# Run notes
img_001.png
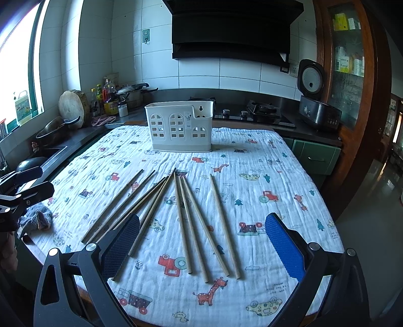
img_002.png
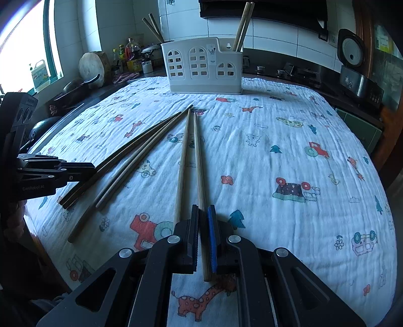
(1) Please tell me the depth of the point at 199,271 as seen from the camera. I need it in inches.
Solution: 3.8
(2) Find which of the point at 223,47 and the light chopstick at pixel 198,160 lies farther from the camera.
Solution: point at 223,47
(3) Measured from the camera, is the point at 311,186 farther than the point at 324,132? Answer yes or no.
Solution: no
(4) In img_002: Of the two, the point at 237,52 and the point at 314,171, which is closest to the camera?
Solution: point at 314,171
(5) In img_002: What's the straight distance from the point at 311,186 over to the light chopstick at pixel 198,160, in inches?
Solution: 5.1
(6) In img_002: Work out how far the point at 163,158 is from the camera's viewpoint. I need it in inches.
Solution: 7.2
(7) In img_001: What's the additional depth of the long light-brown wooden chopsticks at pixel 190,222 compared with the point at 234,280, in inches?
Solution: 3.2
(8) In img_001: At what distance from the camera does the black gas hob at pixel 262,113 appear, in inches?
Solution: 35.3
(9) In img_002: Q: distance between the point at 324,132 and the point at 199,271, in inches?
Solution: 11.4
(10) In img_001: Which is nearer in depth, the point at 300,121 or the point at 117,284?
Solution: point at 117,284
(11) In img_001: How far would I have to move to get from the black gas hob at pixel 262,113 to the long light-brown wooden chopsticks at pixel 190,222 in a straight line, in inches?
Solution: 35.1
